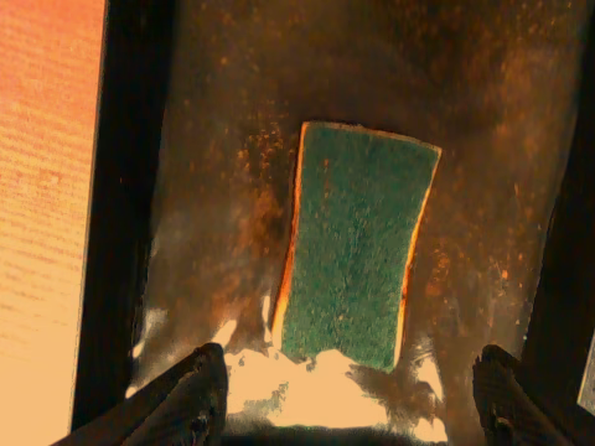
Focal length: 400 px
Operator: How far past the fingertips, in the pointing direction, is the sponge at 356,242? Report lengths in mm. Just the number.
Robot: 60
